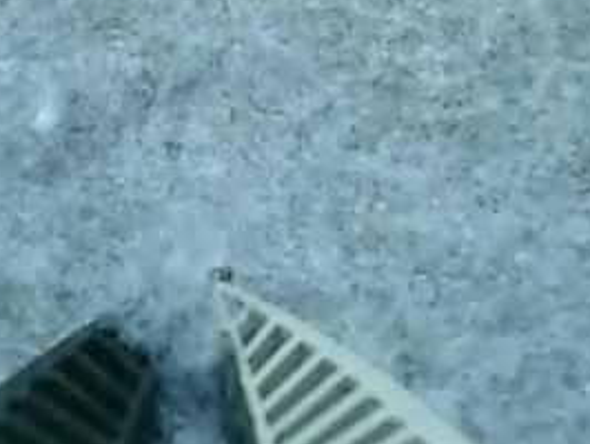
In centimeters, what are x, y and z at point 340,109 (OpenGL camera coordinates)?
(0.6, 1.5, -13.2)

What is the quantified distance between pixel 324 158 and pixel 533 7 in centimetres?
3.4

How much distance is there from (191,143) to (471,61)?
3.9cm

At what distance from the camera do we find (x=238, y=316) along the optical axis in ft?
0.387

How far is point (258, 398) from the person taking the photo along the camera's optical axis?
0.342 ft

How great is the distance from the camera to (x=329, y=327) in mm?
131

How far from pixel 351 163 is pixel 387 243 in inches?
0.45

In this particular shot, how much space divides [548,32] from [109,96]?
5.9 centimetres

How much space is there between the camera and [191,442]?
130 millimetres

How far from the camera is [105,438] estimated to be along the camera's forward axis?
10.4cm

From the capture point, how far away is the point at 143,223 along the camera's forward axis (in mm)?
133

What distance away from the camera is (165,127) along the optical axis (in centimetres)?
13.3

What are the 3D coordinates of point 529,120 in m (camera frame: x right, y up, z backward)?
(0.030, 0.013, -0.131)

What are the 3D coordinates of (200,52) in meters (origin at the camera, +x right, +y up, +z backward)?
(-0.013, 0.023, -0.133)

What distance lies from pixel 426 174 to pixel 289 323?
30mm

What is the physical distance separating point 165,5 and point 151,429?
0.183 feet

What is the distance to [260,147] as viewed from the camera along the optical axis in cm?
13.3

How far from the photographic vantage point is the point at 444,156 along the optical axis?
132 millimetres

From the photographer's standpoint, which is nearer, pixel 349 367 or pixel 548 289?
pixel 349 367

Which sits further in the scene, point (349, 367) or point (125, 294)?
point (125, 294)
